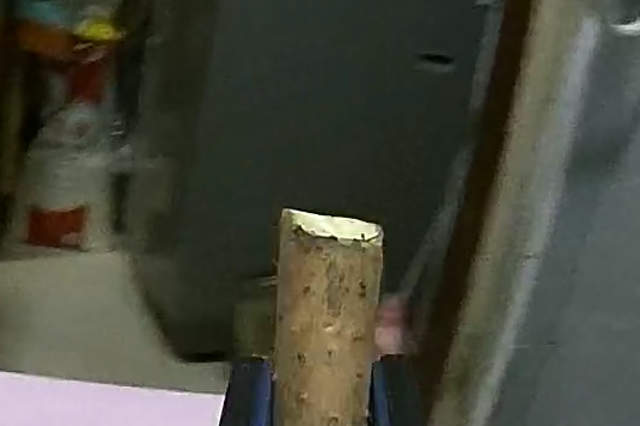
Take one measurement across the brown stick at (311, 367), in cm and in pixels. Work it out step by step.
Real size ≈ 1.6 cm
Edges: (275, 365), (370, 372)
Apparent size = √((370 - 275)² + (372 - 365)²) = 95 px
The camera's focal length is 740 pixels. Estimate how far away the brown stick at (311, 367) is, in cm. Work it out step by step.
Distance = focal length · real size / apparent size = 740 · 1.6 / 95 = 12.5 cm
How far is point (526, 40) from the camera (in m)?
0.931
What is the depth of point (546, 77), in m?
0.911
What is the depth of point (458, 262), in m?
1.048
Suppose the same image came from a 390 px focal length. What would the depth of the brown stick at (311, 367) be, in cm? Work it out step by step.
Distance = focal length · real size / apparent size = 390 · 1.6 / 95 = 6.6 cm
